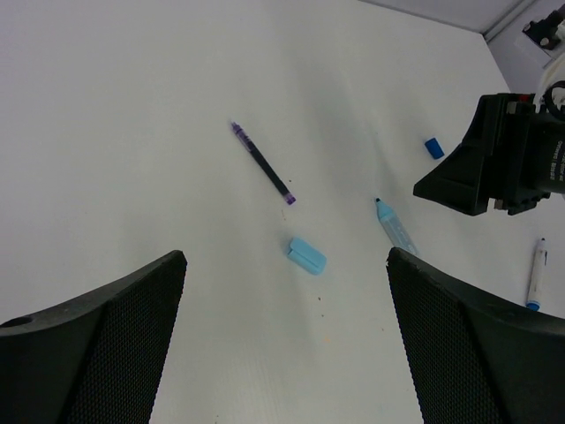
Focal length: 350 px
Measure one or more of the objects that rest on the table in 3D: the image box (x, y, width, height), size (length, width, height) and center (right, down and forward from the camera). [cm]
light blue marker cap: [287, 238, 40, 37]; [4.4, 2.1, 1.6]; [2.3, 4.8, 36.5] cm

